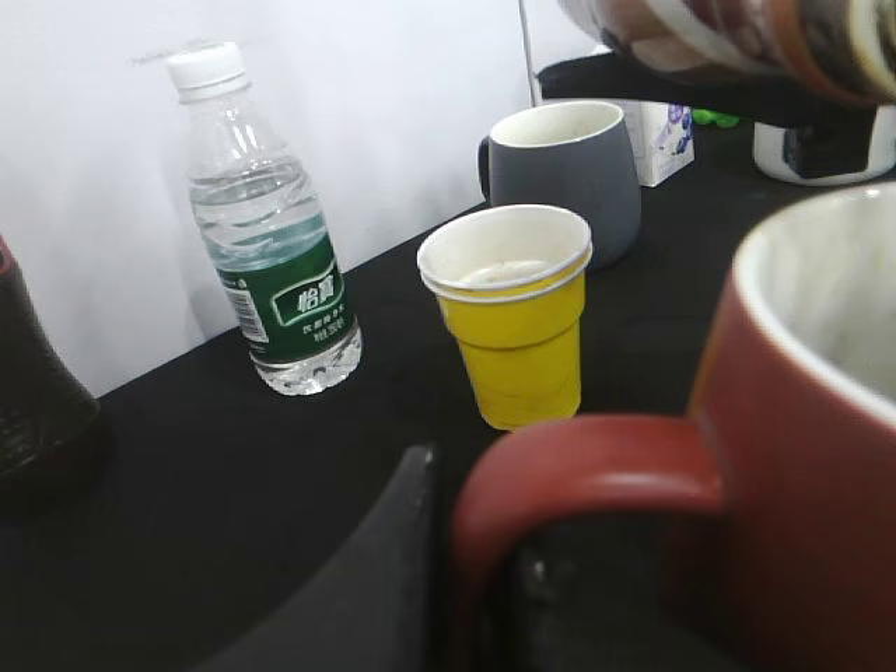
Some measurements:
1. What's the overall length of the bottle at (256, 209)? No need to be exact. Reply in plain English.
At its longest, the bottle at (256, 209) measures roughly 17 cm.
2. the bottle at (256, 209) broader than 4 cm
yes
